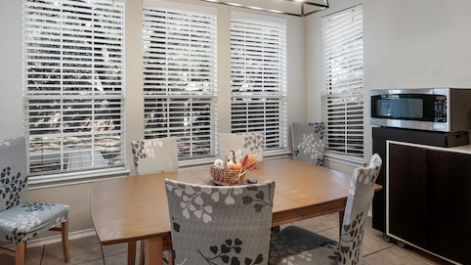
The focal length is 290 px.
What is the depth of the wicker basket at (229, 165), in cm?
195.5
